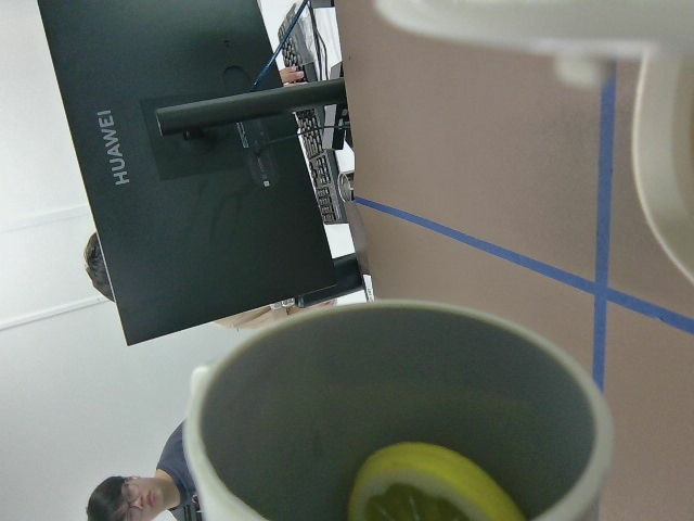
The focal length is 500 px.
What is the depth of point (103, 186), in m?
0.672
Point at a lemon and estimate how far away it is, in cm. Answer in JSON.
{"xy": [434, 488], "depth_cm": 13.6}
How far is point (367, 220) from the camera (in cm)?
70.0
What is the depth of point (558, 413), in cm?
13.1
